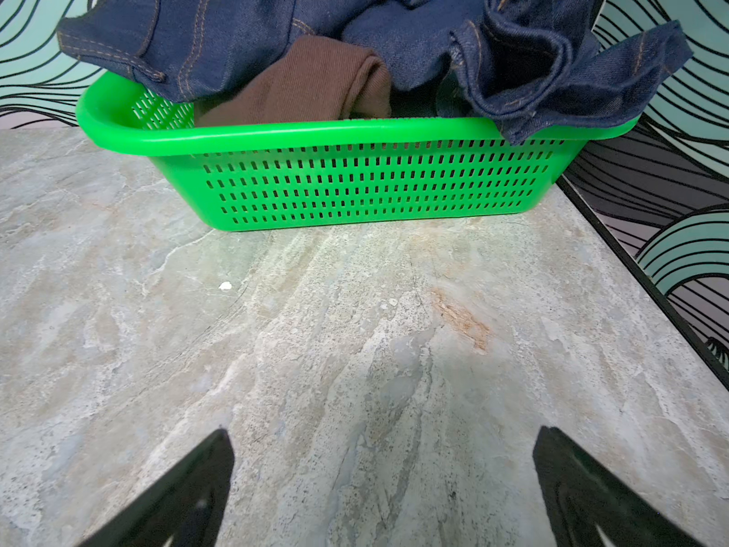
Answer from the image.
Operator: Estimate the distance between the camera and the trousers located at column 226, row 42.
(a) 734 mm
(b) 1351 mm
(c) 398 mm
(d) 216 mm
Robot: d
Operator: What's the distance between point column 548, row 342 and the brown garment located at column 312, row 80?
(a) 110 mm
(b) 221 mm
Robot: b
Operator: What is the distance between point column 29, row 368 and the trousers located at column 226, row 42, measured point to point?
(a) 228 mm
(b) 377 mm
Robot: a
